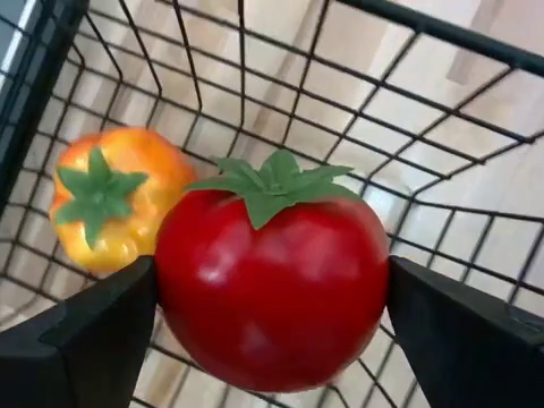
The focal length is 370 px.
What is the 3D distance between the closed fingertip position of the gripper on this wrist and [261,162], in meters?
0.13

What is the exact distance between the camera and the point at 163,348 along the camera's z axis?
232 mm

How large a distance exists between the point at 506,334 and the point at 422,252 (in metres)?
0.17

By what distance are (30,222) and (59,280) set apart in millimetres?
44

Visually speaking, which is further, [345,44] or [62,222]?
[345,44]

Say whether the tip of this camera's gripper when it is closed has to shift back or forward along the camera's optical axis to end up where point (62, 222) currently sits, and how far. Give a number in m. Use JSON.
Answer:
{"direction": "forward", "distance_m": 0.057}

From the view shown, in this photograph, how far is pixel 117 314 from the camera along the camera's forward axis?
2.93 inches

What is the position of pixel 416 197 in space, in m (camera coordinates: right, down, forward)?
(0.087, -0.004, 0.231)

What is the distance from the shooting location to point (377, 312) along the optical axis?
0.10 meters

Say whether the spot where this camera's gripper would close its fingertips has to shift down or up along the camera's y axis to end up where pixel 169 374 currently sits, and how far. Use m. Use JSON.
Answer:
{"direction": "down", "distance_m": 0.091}

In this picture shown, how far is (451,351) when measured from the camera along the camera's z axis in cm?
7.9

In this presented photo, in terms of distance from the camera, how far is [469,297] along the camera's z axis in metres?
0.08

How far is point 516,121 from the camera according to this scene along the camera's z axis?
0.752ft

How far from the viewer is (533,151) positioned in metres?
0.23

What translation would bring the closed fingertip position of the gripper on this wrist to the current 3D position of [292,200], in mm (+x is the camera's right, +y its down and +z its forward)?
(5, -21, -15)

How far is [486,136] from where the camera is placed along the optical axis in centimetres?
23.0

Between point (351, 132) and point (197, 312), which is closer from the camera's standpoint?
point (197, 312)

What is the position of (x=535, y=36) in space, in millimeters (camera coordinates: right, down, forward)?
(153, -98, 228)

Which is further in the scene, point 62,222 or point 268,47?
point 268,47

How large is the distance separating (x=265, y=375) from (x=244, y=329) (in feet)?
0.06

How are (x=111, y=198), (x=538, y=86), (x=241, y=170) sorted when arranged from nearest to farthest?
(x=241, y=170), (x=111, y=198), (x=538, y=86)

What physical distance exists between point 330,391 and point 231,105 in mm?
190

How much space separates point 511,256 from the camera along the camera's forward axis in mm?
231

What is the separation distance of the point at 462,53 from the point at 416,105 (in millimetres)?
40

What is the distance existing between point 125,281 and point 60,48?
20.9 cm

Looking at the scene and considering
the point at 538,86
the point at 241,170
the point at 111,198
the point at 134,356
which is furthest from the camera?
the point at 538,86

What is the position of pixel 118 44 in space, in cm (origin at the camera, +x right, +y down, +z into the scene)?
(-10.0, -10.4, 23.0)
